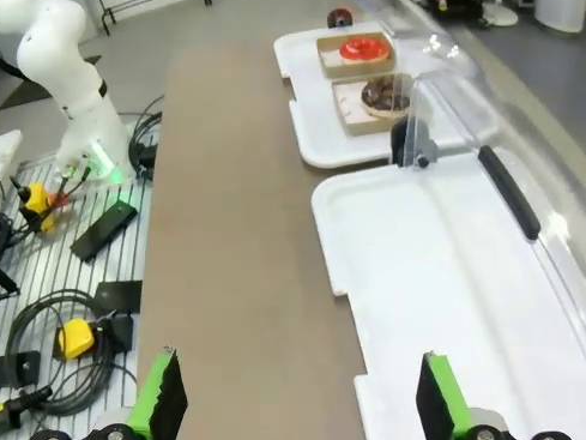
Operator: Which lies at the greater depth: the spot at pixel (11, 92) or the spot at pixel (497, 341)?
Robot: I'd go with the spot at pixel (11, 92).
Operator: Which lies at the greater depth: the spot at pixel (284, 398) or the red donut @ (363, 50)?
Robot: I'd go with the red donut @ (363, 50).
Operator: Which lies at the greater depth: the spot at pixel (191, 284) or the spot at pixel (578, 377)?
Robot: I'd go with the spot at pixel (191, 284).
Operator: What's the depth to the spot at pixel (448, 58)?
Robot: Looks like 506 millimetres.
Operator: How much distance lies between the red donut @ (363, 50) and the spot at pixel (578, 377), point to point?
Robot: About 671 millimetres, straight-line.
Operator: Estimate how far from the lens the spot at pixel (464, 308) is.
Robot: I'd say 448 millimetres.
